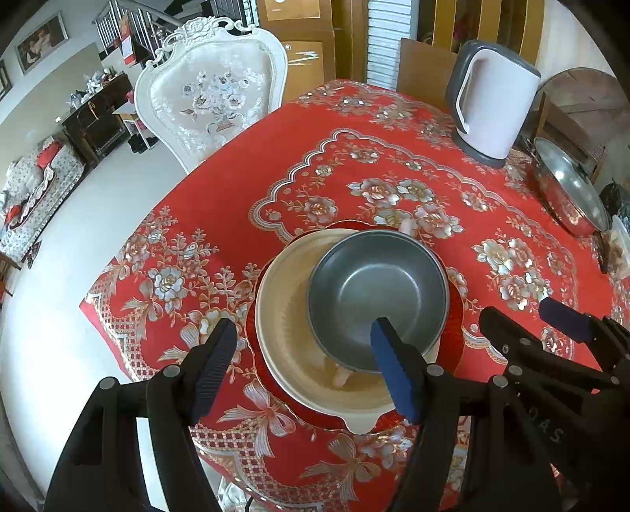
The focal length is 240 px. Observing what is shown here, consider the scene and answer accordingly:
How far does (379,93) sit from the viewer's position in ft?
1.701

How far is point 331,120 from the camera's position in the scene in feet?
1.455

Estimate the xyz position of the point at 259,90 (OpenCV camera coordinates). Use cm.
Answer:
(-14.5, -54.9, 64.6)

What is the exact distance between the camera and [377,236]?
0.572 ft

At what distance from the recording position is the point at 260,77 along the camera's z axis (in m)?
0.610

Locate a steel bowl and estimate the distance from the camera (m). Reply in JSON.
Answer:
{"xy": [378, 303], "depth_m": 0.189}

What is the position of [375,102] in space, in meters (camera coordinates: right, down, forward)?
(0.174, -0.379, 0.485)

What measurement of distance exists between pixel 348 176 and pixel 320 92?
356 millimetres

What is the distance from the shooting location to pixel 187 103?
0.569 m

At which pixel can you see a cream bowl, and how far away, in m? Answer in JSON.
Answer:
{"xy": [288, 315], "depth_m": 0.167}

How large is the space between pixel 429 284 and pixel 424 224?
17.3 cm

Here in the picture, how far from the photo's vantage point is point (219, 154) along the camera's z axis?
0.414 metres

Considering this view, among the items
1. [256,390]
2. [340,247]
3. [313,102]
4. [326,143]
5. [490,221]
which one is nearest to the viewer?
[340,247]

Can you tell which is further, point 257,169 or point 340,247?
point 257,169

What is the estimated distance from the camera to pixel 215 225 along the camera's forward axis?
1.067 ft

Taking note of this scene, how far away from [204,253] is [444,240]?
1.051 ft

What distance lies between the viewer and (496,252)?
26.9 cm

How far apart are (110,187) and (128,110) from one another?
0.786 metres

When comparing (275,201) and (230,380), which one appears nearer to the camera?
(230,380)
